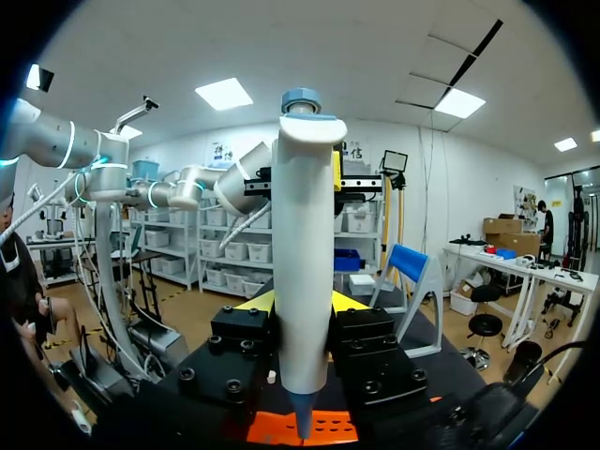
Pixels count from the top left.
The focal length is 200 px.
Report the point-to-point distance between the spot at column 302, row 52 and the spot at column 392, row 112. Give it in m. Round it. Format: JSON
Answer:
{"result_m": 1.6}
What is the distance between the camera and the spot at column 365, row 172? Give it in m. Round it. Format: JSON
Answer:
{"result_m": 2.6}
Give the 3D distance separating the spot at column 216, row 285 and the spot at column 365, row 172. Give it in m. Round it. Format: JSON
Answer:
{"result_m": 2.6}
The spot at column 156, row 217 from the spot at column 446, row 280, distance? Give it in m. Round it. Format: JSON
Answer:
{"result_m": 4.8}
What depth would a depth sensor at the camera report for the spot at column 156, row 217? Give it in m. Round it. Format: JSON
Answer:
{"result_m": 2.6}
